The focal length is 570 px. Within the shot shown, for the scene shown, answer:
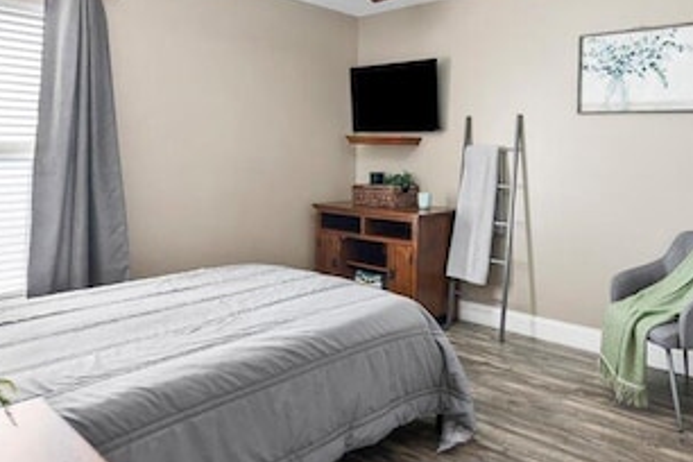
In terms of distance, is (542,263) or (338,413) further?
(542,263)

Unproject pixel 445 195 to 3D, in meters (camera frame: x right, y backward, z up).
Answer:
(0.81, -4.44, 0.29)

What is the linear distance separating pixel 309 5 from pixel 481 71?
1.49 meters

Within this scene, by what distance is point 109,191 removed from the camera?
357 centimetres

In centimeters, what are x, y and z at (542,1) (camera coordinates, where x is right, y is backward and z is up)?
(135, -361, 158)

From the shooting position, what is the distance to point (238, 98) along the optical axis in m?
4.22

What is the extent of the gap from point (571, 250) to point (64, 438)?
3.10 meters

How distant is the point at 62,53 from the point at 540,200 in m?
2.98

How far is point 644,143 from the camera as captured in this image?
10.5 ft

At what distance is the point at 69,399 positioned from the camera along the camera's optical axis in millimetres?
1841

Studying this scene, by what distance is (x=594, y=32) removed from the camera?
132 inches

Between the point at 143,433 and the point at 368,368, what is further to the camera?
the point at 368,368

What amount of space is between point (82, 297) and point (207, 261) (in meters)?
1.25

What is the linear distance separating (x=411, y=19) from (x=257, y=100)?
138 centimetres

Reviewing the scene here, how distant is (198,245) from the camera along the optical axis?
4147 mm

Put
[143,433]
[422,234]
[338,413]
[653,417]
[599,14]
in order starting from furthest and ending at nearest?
[422,234]
[599,14]
[653,417]
[338,413]
[143,433]

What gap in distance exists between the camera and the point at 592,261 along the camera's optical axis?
11.7ft

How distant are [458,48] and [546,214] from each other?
1.43m

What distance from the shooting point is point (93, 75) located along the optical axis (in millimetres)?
3448

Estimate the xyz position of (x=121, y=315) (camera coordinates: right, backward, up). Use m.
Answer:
(-0.88, -2.65, -0.33)

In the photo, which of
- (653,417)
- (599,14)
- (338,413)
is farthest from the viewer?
(599,14)

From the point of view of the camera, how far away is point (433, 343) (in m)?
2.64

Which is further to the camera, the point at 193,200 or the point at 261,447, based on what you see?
the point at 193,200
